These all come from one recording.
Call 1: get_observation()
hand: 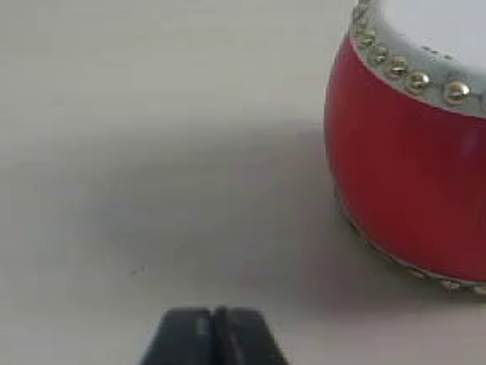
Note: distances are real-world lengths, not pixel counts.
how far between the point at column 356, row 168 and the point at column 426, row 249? I get 4.3 centimetres.
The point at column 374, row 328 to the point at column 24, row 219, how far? roughly 16.9 centimetres
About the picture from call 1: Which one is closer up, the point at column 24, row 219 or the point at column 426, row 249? It's the point at column 426, row 249.
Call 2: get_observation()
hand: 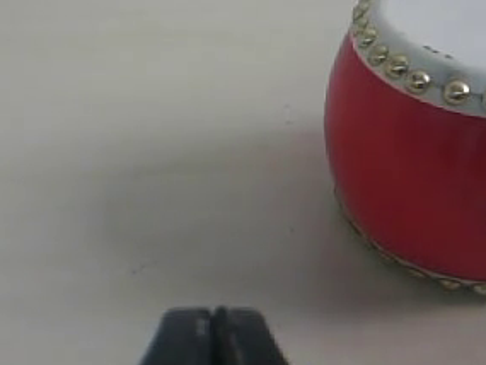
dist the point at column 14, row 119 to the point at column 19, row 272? Around 12.0 centimetres, point to point.
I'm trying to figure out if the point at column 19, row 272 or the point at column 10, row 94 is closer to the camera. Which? It's the point at column 19, row 272.
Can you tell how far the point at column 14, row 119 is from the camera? Maybe 45.7 centimetres.
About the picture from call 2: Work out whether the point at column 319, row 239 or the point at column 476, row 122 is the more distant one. The point at column 319, row 239 is the more distant one.
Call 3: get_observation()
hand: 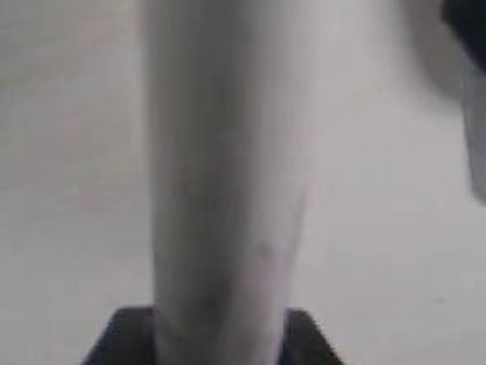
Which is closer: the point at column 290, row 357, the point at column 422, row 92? the point at column 290, row 357
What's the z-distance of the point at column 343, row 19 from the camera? Somewhere near 25.1 centimetres.
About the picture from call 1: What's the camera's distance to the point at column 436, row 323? Somewhere near 34.7 centimetres.
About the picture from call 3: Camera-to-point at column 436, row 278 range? Maybe 29.3 centimetres.
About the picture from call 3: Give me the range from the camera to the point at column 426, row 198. 28.2 centimetres, roughly.
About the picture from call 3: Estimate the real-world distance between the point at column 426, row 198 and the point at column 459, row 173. About 1.4 centimetres apart.
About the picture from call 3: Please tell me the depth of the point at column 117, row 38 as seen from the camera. Looks like 23.2 centimetres.
